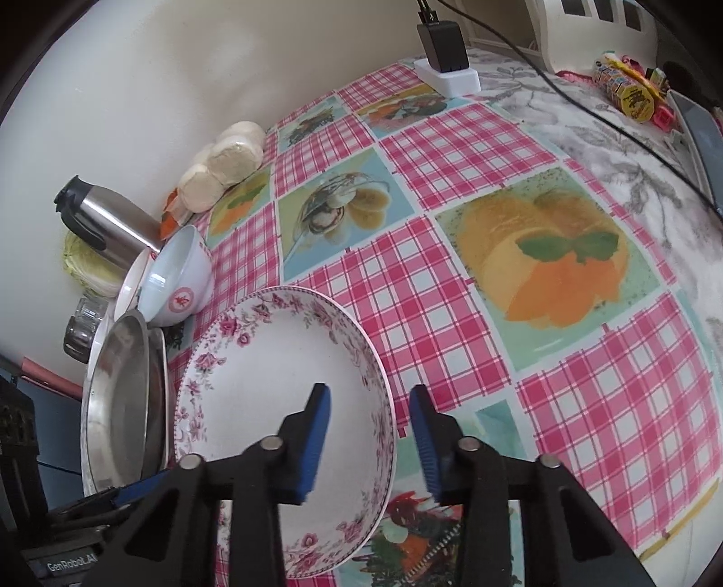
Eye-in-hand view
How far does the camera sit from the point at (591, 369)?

About 10.4 cm

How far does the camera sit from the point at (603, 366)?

About 10.1 cm

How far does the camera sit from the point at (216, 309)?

About 24.7 cm

